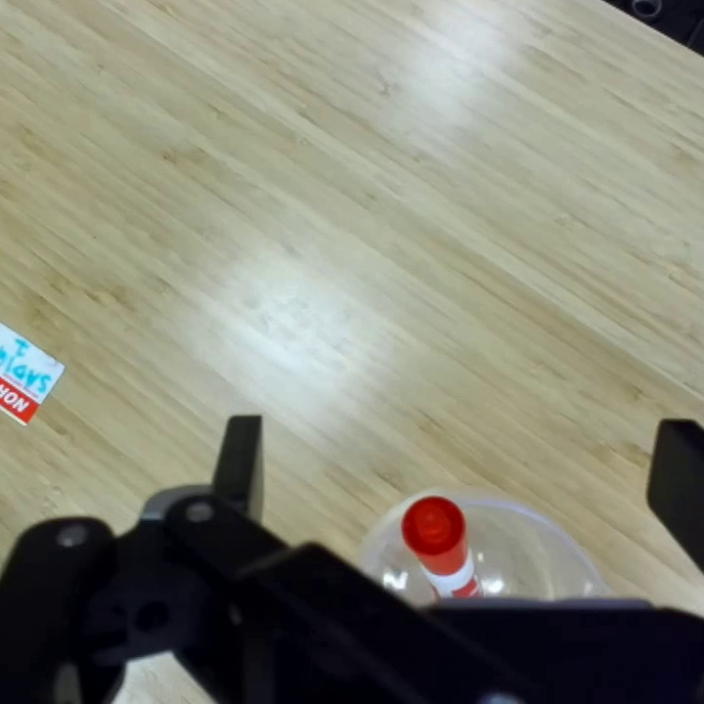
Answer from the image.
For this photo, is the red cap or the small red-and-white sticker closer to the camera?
red cap

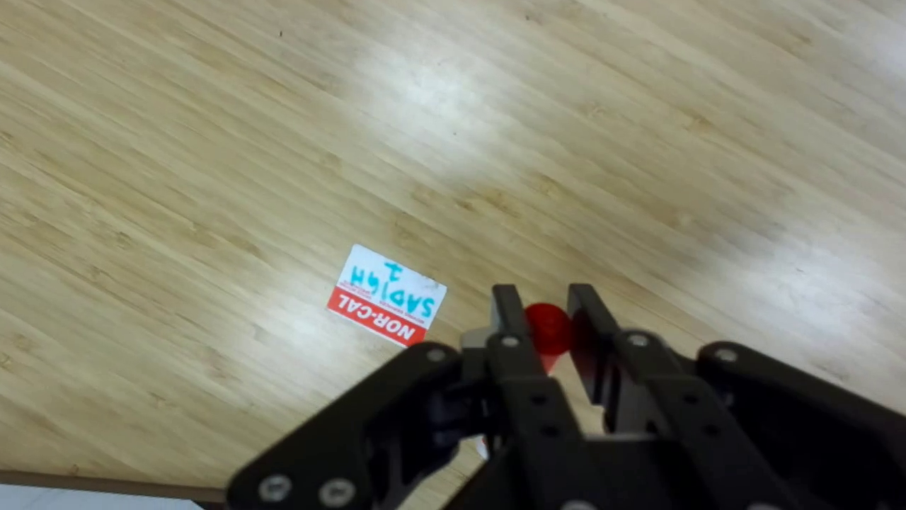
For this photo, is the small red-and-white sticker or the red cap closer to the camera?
red cap

